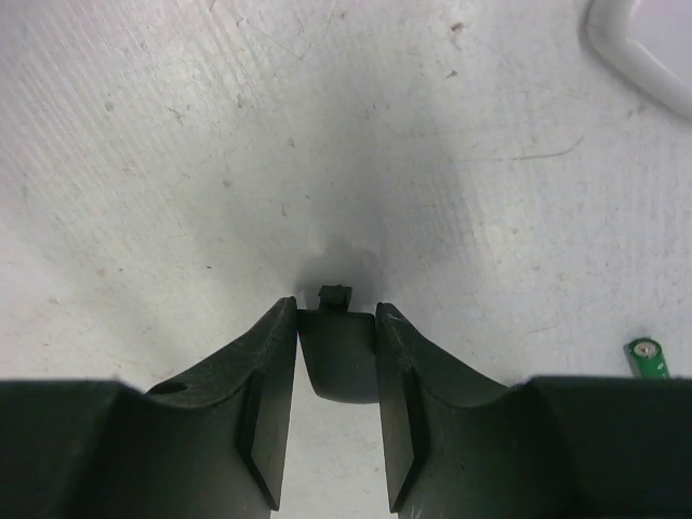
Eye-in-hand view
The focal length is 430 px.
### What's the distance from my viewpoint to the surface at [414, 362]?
0.090m

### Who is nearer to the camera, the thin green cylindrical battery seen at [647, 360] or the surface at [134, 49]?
the surface at [134, 49]

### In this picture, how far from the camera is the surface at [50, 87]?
0.121m

